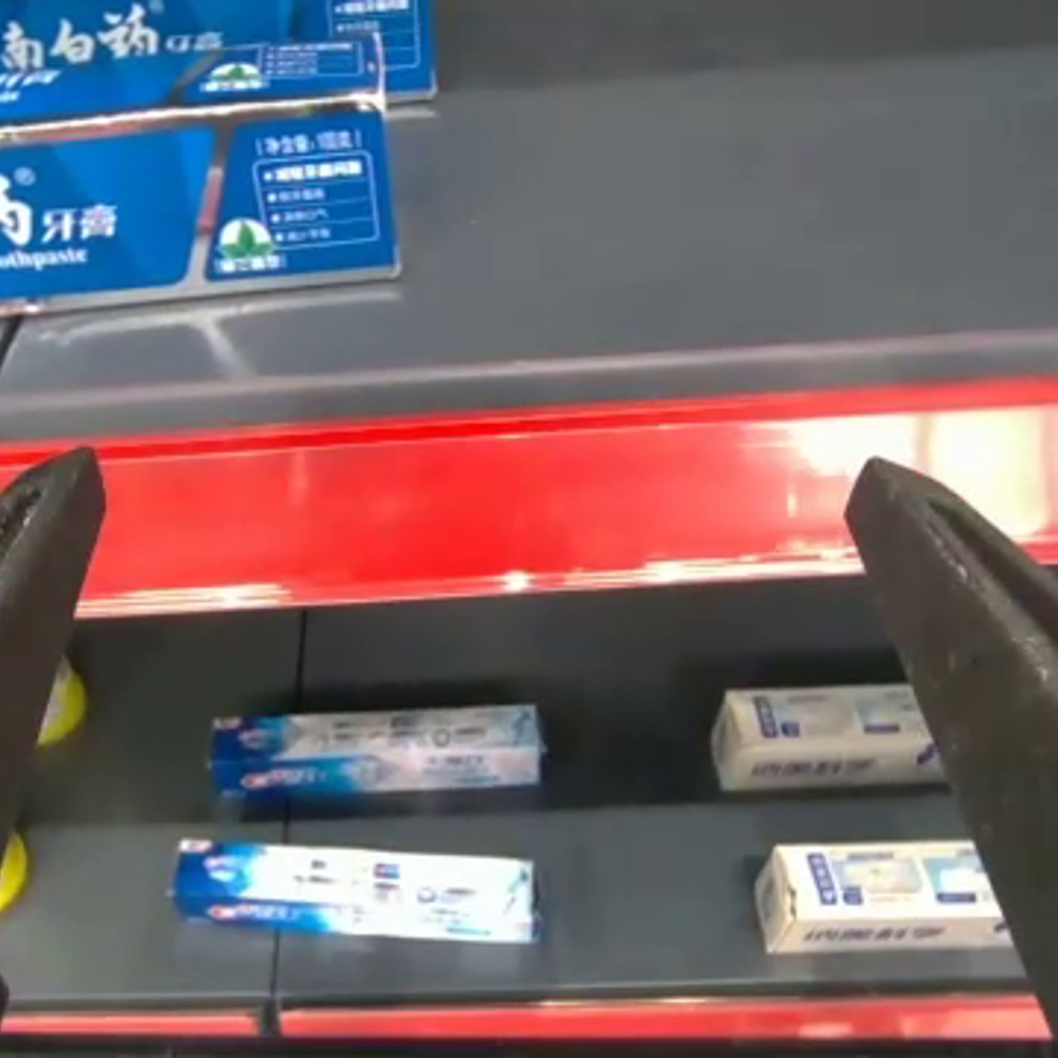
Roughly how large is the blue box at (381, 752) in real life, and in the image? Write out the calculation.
True span ≈ 20.8 cm
Edge pixels: (212, 760), (541, 745)
Span in the image = √((541 - 212)² + (760 - 745)²) = 329 px
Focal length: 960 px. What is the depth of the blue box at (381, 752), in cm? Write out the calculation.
Distance = focal length × true span / span in the image = 960 × 20.8 / 329 = 60.7 cm
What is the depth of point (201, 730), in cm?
65.3
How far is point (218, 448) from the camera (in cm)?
20.6
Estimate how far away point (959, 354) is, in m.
0.203
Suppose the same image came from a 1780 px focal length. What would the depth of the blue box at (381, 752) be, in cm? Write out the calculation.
Distance = focal length × true span / span in the image = 1780 × 20.8 / 329 = 112.5 cm
